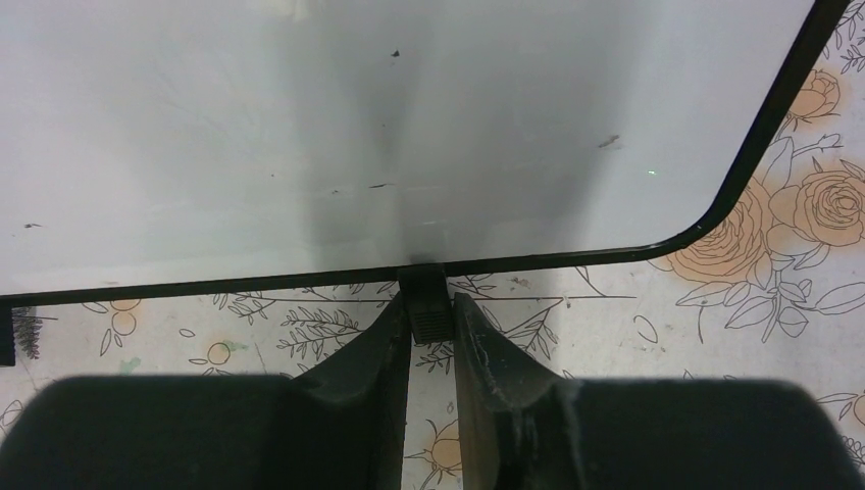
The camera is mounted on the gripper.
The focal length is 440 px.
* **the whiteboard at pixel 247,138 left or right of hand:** Left
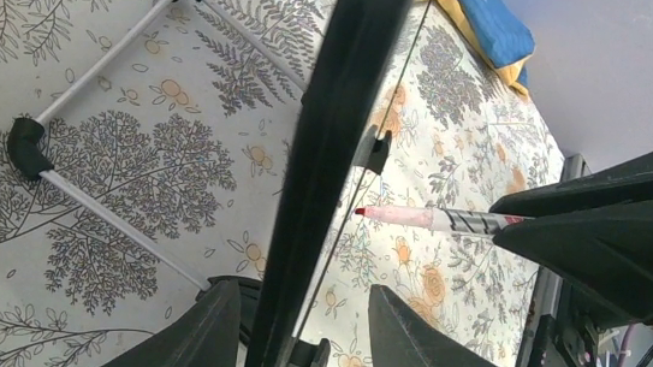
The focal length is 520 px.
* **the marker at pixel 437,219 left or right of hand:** Right
